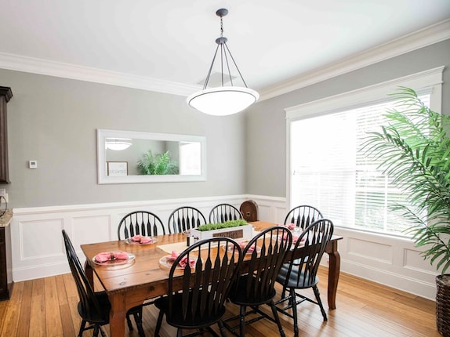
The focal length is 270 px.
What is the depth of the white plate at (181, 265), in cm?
194.0
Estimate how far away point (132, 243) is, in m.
2.523
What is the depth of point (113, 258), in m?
1.979
